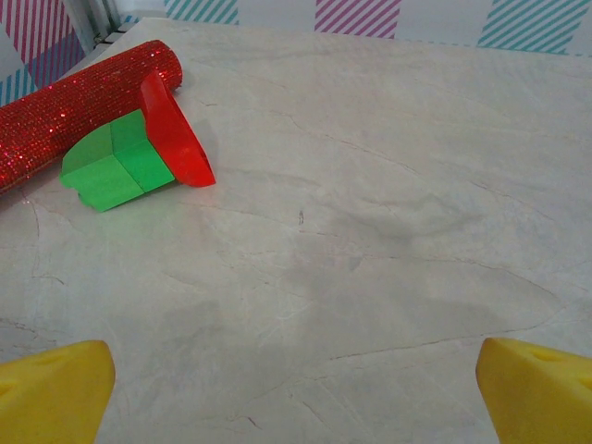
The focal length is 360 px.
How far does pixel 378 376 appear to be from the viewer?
15.1 centimetres

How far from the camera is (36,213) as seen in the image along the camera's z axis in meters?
0.209

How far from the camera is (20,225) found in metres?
0.203

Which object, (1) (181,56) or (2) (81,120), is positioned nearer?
(2) (81,120)

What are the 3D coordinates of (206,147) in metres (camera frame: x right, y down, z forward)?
(-0.058, -0.052, 0.250)

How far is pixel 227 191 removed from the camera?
0.727 ft

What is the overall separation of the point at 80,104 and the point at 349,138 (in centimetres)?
17.6

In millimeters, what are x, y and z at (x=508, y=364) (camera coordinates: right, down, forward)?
(49, 32, 81)

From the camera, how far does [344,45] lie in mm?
360

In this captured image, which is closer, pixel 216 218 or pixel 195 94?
pixel 216 218

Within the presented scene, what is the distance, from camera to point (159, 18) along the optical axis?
1.304 feet

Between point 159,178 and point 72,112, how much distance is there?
7.3 centimetres

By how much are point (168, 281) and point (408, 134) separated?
0.629ft

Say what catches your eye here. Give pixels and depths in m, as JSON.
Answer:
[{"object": "red glitter tube", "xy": [74, 111], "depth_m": 0.220}]

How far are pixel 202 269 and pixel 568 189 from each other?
0.750ft

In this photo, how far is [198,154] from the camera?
0.205 m

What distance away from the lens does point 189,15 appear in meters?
0.416

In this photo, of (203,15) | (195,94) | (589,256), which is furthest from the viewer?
(203,15)
